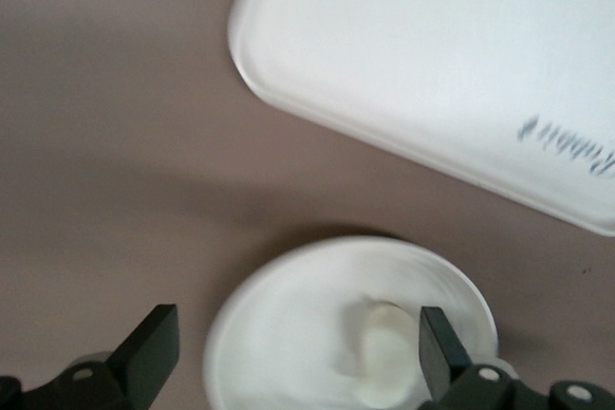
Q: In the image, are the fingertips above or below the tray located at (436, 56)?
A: below
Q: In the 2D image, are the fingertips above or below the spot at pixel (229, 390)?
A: above
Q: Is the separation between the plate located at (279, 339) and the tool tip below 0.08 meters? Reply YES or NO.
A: NO
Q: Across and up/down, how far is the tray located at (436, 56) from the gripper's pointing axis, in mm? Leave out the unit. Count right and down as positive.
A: 78, -126
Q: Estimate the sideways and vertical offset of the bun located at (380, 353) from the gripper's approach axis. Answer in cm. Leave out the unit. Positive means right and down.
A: 5.2, 8.2
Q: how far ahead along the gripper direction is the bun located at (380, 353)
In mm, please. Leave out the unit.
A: 132
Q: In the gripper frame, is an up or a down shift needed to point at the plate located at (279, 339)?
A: down
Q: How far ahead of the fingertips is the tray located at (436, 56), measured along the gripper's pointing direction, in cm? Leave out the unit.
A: 9.3
